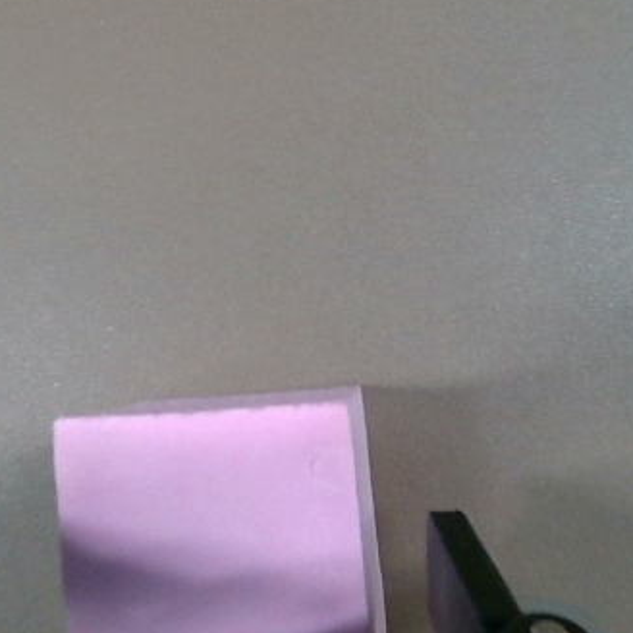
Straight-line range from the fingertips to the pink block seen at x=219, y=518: 1.1 in.
